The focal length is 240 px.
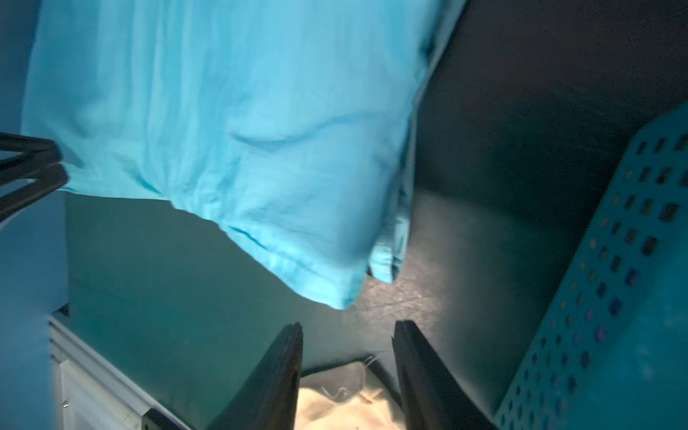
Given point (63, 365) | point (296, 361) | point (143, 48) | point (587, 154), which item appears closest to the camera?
point (296, 361)

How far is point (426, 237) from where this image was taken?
151mm

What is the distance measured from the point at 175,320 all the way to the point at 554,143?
336mm

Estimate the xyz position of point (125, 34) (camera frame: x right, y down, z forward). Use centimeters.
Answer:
(-14.2, -10.6, 15.7)

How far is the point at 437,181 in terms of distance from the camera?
0.143 m

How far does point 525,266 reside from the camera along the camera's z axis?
0.136 metres

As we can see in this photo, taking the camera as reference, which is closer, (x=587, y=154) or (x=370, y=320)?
(x=587, y=154)

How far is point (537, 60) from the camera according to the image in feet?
0.390

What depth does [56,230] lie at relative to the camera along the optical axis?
0.982 feet

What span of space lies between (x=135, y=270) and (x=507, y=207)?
1.113 ft

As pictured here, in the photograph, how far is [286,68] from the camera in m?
0.129

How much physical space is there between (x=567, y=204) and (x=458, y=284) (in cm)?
6.8

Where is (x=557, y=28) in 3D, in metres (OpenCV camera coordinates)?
(0.102, -0.080, 0.114)

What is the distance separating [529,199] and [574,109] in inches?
1.73

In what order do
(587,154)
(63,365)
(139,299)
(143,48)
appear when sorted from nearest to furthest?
(587,154), (143,48), (139,299), (63,365)

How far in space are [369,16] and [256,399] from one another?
0.481 feet

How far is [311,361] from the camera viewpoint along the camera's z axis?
0.198 meters

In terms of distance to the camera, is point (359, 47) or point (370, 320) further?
point (370, 320)

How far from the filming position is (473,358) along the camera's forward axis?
0.154 metres

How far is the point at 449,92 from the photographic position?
0.437ft

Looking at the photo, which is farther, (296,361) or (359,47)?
(359,47)

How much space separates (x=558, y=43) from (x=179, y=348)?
37.4 centimetres

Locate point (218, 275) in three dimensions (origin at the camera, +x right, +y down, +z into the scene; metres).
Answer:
(-0.111, 0.056, 0.216)
